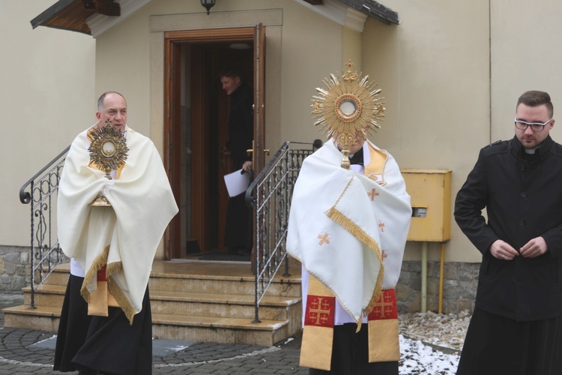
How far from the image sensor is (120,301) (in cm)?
600

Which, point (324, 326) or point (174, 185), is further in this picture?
point (174, 185)

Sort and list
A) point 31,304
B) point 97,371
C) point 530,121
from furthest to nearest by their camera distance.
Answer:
point 31,304, point 97,371, point 530,121

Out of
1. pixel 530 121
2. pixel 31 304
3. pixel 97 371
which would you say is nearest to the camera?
pixel 530 121

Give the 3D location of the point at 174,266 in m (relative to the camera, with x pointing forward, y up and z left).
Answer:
(9.24, -0.87, 1.16)

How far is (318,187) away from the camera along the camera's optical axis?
5.27m

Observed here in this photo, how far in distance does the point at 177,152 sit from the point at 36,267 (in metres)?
2.12

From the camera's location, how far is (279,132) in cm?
930

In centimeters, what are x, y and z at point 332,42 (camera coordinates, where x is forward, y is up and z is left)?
(911, 157, -55)

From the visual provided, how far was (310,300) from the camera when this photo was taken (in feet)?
17.6

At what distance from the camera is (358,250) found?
516 centimetres

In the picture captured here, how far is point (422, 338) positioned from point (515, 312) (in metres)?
3.64

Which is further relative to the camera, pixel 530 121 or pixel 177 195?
pixel 177 195

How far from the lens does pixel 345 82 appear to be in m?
5.38

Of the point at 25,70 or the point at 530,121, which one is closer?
the point at 530,121

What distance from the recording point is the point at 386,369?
5285mm

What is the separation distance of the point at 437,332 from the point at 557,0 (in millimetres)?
3726

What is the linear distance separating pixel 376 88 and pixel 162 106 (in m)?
2.46

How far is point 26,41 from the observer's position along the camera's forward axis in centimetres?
1109

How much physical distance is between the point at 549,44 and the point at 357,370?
5107 mm

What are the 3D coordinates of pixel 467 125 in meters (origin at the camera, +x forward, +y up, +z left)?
(9.21, 0.68, -2.04)

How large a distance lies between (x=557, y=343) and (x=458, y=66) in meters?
5.05

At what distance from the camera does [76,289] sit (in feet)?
20.2
